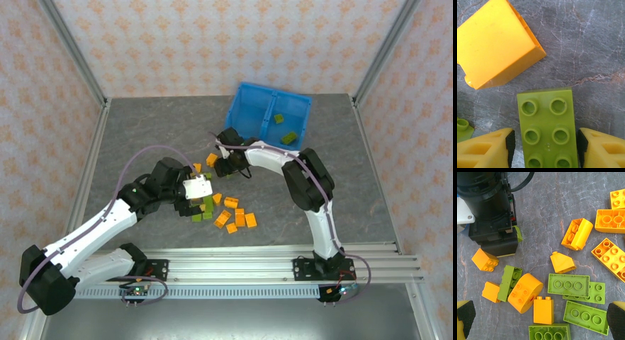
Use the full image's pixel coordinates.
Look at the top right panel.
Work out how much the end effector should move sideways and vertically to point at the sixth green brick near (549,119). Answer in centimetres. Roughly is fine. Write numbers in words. Right zero centimetres; up two centimetres.
